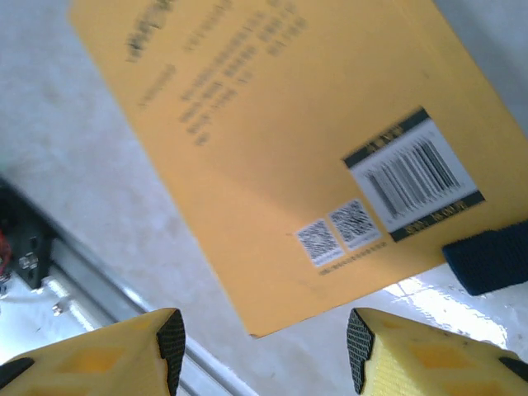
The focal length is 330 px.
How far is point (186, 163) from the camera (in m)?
0.166
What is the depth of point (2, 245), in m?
0.301
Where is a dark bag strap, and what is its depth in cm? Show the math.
Position in the image: (487, 260)
Edges: (483, 231), (499, 289)
Span in pixels = √((499 - 483)² + (289 - 231)²) = 60 px
Physical span ≈ 2.0 cm
Distance from the camera = focal length × physical span / span in pixels = 330 × 2.0 / 60 = 11.0 cm
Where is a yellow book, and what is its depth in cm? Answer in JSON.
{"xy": [280, 124], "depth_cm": 13.7}
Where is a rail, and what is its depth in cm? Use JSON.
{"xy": [82, 280], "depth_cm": 26.2}
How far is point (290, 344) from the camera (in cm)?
17.5
